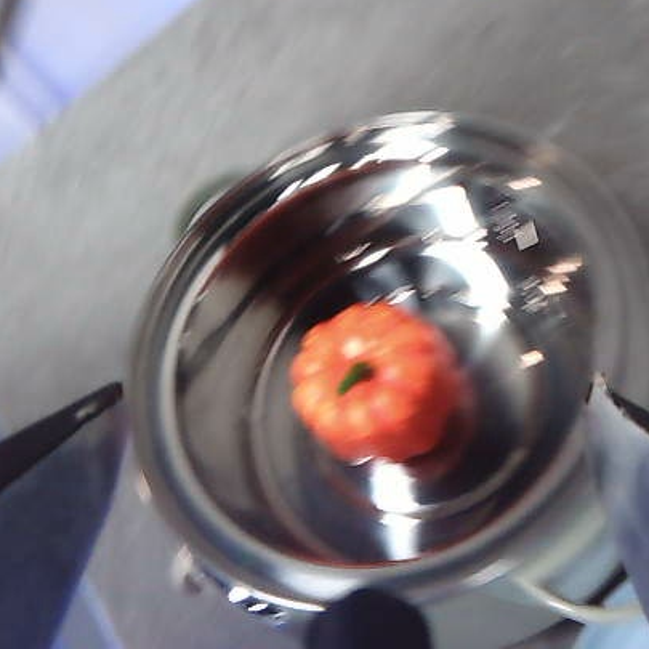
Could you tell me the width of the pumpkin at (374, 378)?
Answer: 3.1 in
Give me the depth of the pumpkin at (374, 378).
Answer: 13.1 in
